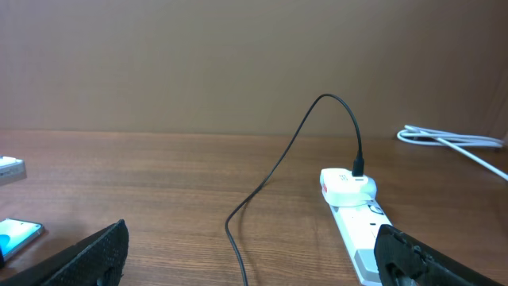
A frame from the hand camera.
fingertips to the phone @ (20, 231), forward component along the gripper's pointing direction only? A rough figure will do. 18 centimeters
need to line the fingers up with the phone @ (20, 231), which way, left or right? left
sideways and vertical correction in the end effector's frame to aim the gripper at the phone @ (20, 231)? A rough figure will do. left: 31 centimeters and down: 17 centimeters
